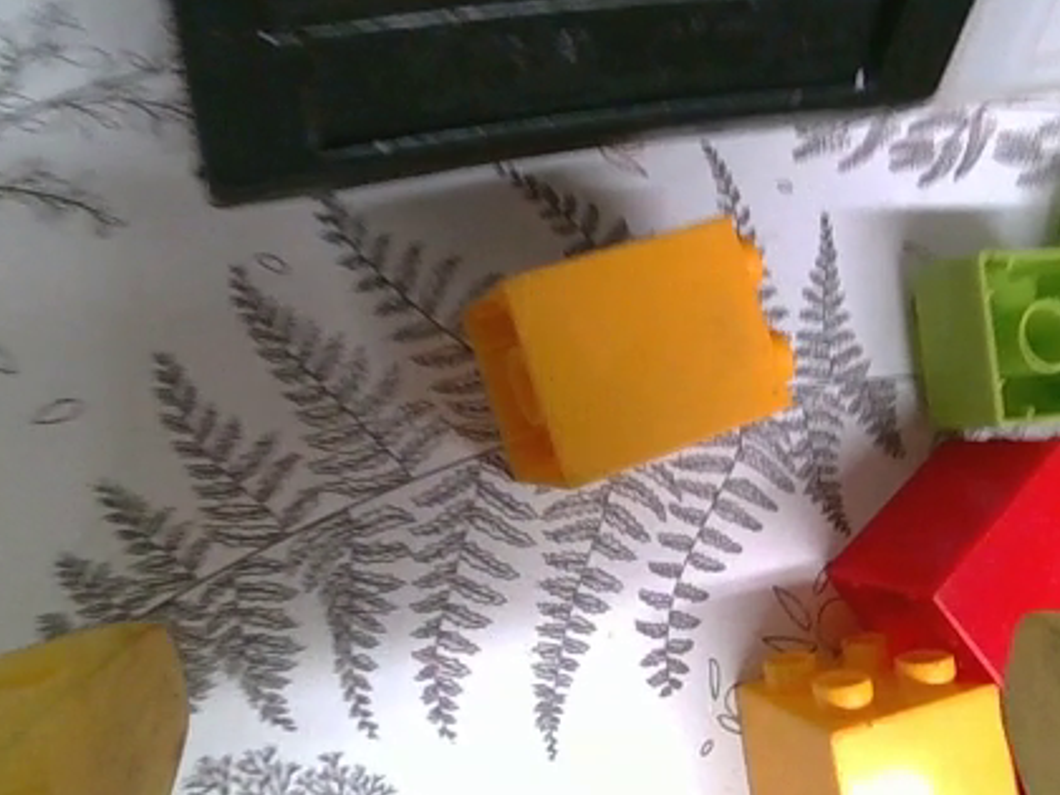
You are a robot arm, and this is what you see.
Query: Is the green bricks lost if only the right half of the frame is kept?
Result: No.
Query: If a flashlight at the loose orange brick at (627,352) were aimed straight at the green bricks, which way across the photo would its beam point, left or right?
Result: Right.
